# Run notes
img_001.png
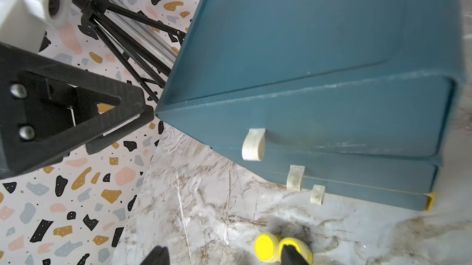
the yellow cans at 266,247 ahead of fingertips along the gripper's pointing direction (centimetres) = 11.9
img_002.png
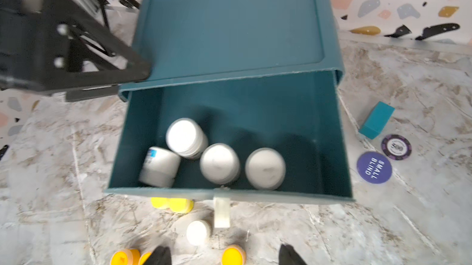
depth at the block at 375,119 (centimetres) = 32.2
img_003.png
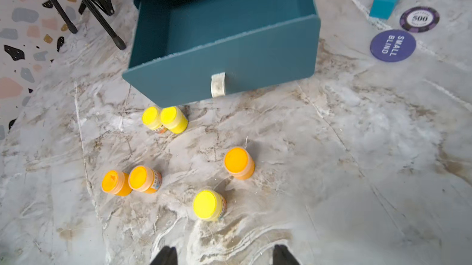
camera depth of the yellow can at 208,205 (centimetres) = 23.8
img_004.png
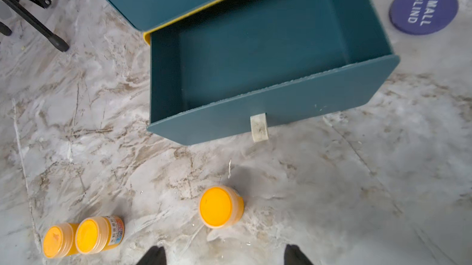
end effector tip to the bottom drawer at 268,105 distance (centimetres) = 10.6
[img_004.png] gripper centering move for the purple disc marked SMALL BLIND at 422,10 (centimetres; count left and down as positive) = [-17.8, -10.5]
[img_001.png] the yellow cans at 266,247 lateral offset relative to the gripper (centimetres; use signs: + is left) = -5.4
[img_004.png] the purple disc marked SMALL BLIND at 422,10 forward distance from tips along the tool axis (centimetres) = 15.2
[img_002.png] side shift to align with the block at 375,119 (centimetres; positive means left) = -23.8
